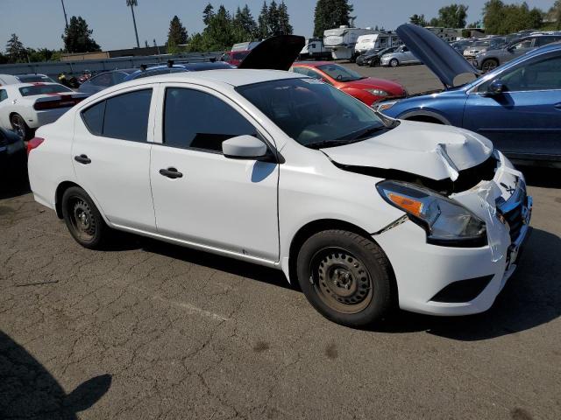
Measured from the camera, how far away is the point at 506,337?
2920mm

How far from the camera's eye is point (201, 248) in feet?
12.3

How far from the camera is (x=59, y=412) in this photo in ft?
8.46

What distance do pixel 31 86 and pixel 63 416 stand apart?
37.5 feet

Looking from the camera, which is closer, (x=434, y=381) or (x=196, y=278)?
(x=434, y=381)

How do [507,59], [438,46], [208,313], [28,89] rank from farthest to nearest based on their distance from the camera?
[507,59]
[28,89]
[438,46]
[208,313]

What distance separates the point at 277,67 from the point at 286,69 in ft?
0.85

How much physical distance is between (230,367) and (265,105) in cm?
185

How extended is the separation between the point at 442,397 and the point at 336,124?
209 cm

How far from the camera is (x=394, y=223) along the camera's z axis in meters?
2.71

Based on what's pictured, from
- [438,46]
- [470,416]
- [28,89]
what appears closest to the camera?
[470,416]

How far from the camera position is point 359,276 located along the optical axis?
2957mm

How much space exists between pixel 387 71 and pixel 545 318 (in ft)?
98.1

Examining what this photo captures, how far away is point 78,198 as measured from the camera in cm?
459

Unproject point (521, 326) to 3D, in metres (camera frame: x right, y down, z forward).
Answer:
(1.56, 0.76, 3.01)

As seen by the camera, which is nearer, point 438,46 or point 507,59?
point 438,46

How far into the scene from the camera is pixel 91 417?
2.52 meters

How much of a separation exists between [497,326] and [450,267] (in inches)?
29.6

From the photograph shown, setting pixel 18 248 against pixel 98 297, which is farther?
pixel 18 248

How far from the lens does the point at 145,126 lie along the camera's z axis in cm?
389

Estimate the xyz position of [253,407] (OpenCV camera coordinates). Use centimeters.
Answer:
(-14, 107, 252)

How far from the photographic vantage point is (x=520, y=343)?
2.85 meters

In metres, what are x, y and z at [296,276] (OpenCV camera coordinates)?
(0.12, 0.47, 3.33)
